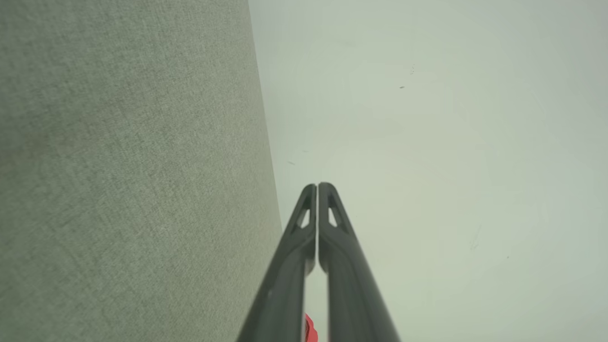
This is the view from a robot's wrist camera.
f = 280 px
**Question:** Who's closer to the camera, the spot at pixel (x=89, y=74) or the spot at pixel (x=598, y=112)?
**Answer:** The spot at pixel (x=89, y=74) is nearer the lens.

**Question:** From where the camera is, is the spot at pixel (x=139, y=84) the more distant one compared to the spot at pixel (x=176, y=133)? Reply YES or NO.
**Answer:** NO

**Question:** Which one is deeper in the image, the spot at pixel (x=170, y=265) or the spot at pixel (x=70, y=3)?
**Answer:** Looks like the spot at pixel (x=170, y=265).

